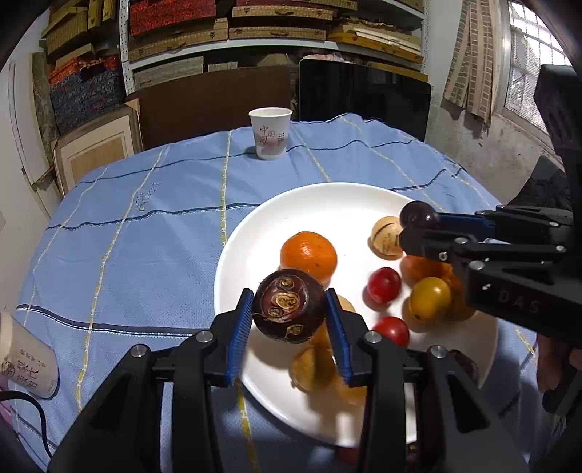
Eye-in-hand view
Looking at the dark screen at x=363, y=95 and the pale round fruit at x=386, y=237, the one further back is the dark screen.
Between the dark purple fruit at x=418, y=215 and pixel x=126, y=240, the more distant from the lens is pixel x=126, y=240.
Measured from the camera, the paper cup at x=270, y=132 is 33.2 centimetres away.
